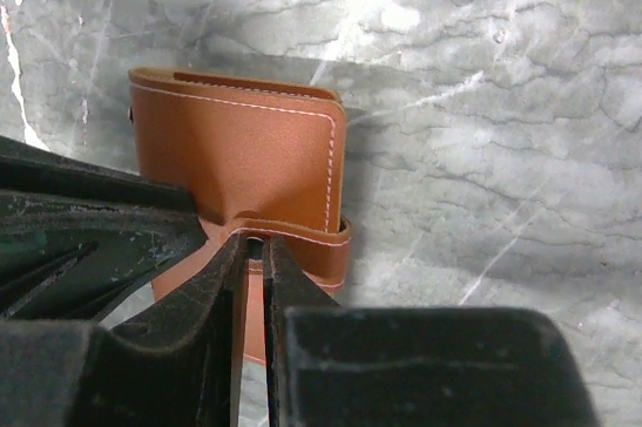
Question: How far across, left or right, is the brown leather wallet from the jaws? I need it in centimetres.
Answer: 0.3 centimetres to the left.

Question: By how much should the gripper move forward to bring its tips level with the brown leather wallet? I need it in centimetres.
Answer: 1.6 centimetres.

